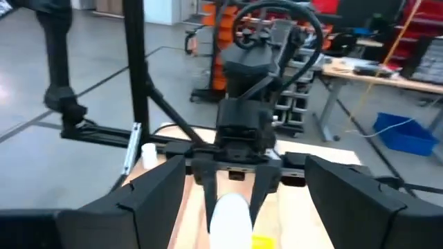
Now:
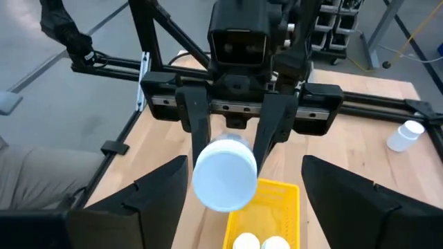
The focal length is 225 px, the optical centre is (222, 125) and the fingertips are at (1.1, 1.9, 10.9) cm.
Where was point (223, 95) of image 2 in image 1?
[225, 159]
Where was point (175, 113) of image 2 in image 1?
[188, 170]
